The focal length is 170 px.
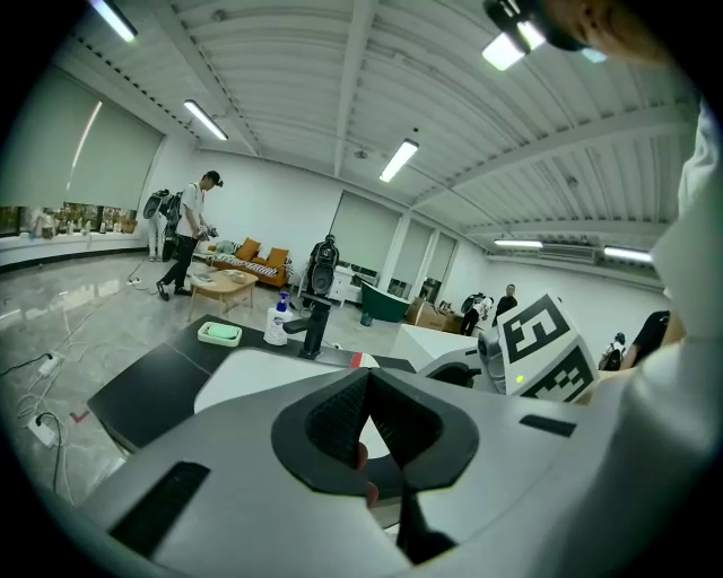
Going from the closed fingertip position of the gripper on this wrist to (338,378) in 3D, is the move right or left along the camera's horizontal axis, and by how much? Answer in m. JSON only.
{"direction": "left", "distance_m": 0.023}

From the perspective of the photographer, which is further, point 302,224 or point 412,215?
point 412,215

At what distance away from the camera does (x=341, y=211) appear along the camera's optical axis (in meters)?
3.67

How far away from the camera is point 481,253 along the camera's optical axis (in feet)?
14.52

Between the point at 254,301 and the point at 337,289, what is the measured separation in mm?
1542

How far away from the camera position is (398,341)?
1787mm

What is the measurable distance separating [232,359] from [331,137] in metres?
3.03

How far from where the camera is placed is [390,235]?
4.04m

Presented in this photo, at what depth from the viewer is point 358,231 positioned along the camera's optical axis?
384.7 centimetres

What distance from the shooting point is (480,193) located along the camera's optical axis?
2.39 meters

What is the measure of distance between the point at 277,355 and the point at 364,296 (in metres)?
3.14

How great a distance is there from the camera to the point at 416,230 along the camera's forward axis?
13.630 feet

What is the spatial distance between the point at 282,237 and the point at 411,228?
3074 millimetres

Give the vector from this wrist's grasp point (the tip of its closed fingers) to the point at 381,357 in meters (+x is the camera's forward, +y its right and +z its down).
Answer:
(0.521, 0.054, 0.218)

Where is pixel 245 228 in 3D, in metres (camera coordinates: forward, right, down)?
(3.173, -2.604, -1.288)

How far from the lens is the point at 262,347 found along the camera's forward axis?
45.0 centimetres

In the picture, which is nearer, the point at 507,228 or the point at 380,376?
the point at 380,376

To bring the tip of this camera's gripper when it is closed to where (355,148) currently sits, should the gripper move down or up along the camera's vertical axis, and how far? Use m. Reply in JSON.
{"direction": "up", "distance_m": 2.369}

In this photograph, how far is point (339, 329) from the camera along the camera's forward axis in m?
2.51

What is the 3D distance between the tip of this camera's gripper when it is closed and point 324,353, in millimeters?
484

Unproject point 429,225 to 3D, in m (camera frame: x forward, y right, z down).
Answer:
(4.136, 1.680, -1.622)

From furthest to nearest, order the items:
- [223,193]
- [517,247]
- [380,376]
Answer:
[517,247], [223,193], [380,376]

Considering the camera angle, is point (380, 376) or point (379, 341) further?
point (379, 341)

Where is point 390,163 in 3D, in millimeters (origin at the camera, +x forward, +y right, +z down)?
(2073, 353, -1750)

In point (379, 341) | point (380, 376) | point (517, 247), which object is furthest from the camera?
point (517, 247)

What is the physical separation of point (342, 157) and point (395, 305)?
309.1 centimetres

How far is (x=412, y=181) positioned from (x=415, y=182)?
0.05m
